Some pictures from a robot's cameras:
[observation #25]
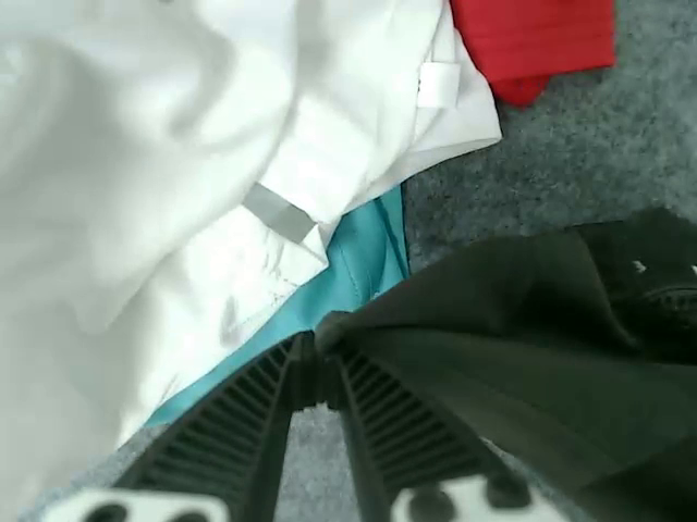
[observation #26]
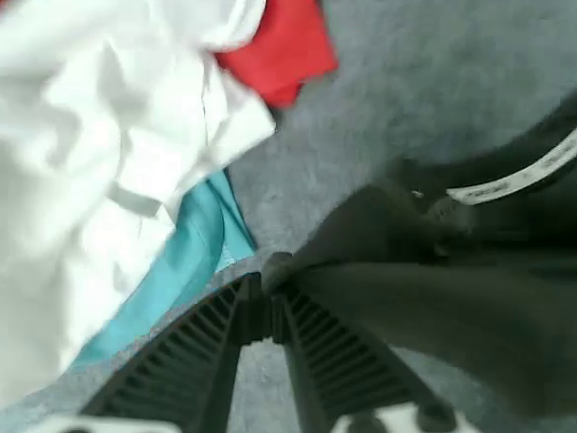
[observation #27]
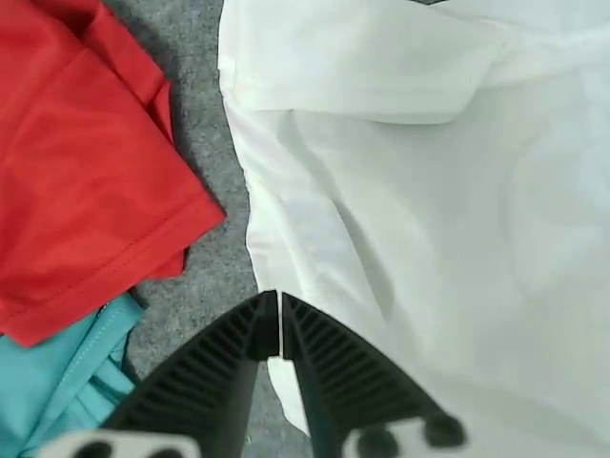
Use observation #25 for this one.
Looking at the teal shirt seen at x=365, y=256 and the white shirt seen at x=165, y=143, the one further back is the teal shirt.
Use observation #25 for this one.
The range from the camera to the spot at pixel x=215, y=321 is 16 cm.
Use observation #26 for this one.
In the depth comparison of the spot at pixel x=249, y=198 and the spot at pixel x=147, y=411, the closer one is the spot at pixel x=147, y=411.
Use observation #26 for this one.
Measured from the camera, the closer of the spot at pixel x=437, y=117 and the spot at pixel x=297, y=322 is the spot at pixel x=297, y=322.
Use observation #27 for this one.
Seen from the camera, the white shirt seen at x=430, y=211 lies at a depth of 21 cm.
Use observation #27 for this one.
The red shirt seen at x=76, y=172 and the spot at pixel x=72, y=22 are 7 cm apart.
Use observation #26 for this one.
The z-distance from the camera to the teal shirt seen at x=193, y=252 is 25 cm.
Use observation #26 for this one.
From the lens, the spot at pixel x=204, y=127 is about 23 cm away.
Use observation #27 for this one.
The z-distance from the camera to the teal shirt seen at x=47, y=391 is 19 cm.
